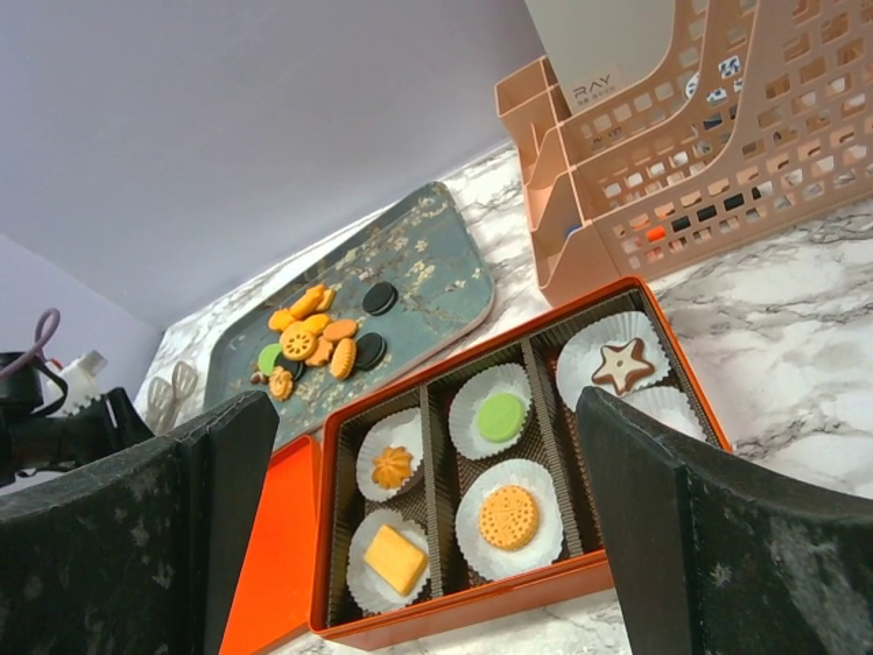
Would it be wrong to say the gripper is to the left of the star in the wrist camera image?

No.

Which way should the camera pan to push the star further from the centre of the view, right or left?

Left.

